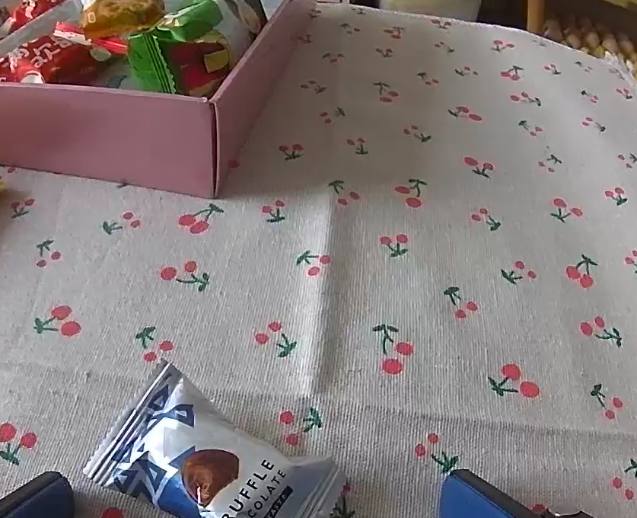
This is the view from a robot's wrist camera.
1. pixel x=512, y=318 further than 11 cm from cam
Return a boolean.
True
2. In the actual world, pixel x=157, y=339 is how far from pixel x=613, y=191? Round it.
The distance separating pixel x=157, y=339 and pixel x=613, y=191 is roughly 21 cm.
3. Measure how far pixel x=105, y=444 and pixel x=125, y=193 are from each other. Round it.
The estimated distance from pixel x=125, y=193 to pixel x=105, y=444 is 11 cm.
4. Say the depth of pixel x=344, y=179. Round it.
Along the camera's viewing axis, pixel x=344, y=179 is 23 cm out.
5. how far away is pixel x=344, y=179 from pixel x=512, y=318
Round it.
The segment joining pixel x=512, y=318 and pixel x=344, y=179 has a length of 9 cm.
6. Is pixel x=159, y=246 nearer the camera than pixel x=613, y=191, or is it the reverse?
The nearer to the camera, of pixel x=159, y=246 and pixel x=613, y=191, is pixel x=159, y=246.
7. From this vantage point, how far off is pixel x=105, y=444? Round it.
Measured from the camera, pixel x=105, y=444 is 14 cm away.
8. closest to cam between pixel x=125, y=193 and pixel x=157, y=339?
From the camera's viewpoint, the closer of pixel x=125, y=193 and pixel x=157, y=339 is pixel x=157, y=339.
